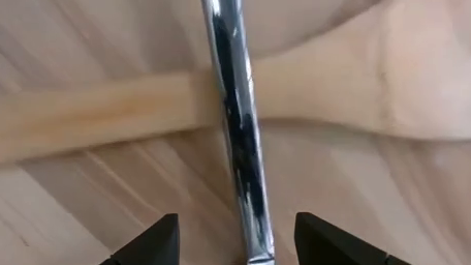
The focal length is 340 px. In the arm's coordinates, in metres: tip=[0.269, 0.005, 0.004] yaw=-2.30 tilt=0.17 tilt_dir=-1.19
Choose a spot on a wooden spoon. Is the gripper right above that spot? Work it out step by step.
Wooden spoon: pixel (183, 95)
Going straight down, the gripper lands at: (239, 212)
Error right in the picture ≈ -0.020 m
Error up in the picture ≈ 0.040 m
Picture right, in the arm's axes = (cos(yaw), sin(yaw)) = (cos(-2.30), sin(-2.30)) = (-0.666, -0.746)
Picture up, in the arm's axes = (-sin(yaw), cos(yaw)) = (0.746, -0.666)
Move = error right × picture right + error up × picture up = -0.020 × (-0.666, -0.746) + 0.040 × (0.746, -0.666) = (0.043, -0.012) m
Target = tip + move = (0.269, 0.005) + (0.043, -0.012) = (0.312, -0.007) m
Distance to move = √(0.043² + (-0.012)²) = 0.045 m
Lined up (within 0.02 m)? 0.045 ≥ 0.02, so no
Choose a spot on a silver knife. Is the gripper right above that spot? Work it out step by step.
Silver knife: pixel (229, 137)
Going straight down, the gripper lands at: (239, 212)
Error right in the picture ≈ -0.004 m
Error up in the picture ≈ 0.027 m
Picture right, in the arm's axes = (cos(yaw), sin(yaw)) = (cos(-2.30), sin(-2.30)) = (-0.666, -0.746)
Picture up, in the arm's axes = (-sin(yaw), cos(yaw)) = (0.746, -0.666)
Move = error right × picture right + error up × picture up = -0.004 × (-0.666, -0.746) + 0.027 × (0.746, -0.666) = (0.023, -0.015) m
Target = tip + move = (0.269, 0.005) + (0.023, -0.015) = (0.292, -0.010) m
Distance to move = √(0.023² + (-0.015)²) = 0.027 m
Lined up (within 0.02 m)? 0.027 ≥ 0.02, so no
